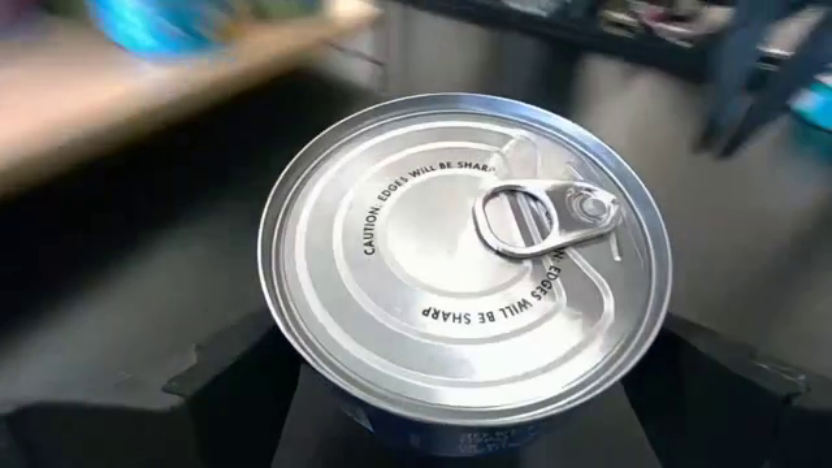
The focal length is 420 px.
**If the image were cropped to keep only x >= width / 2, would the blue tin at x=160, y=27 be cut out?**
Yes.

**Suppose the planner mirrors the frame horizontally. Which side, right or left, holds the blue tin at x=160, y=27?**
Right.

